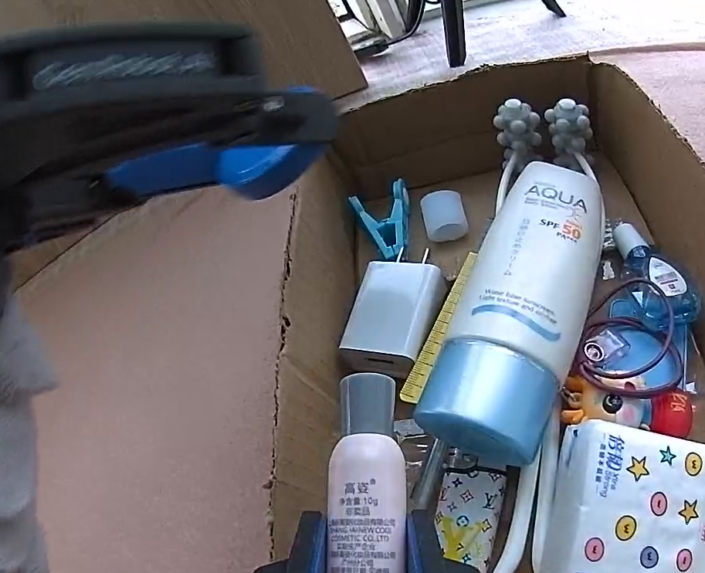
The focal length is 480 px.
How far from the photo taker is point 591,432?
11.5 cm

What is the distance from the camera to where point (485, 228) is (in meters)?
0.239

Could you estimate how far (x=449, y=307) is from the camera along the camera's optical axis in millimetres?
194

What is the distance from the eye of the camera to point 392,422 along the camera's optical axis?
11.9cm

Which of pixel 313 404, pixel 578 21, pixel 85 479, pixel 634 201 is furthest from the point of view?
pixel 578 21

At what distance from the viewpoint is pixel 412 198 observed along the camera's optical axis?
0.276 m

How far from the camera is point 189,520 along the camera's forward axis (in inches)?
8.32

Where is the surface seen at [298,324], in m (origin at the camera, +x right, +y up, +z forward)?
(-0.020, -0.014, 0.179)

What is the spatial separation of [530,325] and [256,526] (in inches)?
5.89

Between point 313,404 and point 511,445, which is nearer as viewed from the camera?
point 511,445

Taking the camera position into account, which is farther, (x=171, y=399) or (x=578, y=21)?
(x=578, y=21)

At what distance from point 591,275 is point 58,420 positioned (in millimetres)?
364

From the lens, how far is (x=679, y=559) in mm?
92

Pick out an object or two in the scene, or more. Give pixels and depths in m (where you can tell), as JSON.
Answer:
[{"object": "blue clothes peg", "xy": [400, 215], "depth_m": 0.246}, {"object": "white sunscreen tube", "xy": [517, 307], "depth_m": 0.152}, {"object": "yellow ruler", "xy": [440, 330]}, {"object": "white charger plug", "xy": [390, 323], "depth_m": 0.196}, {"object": "tissue pack", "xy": [664, 523], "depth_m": 0.098}, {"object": "small pink bottle", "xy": [367, 539], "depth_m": 0.097}]

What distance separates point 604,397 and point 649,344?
45 mm

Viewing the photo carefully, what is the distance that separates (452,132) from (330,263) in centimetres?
10.5

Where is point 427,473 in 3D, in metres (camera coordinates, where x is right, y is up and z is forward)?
(0.028, -0.068, 0.163)

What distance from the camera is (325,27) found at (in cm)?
36.8
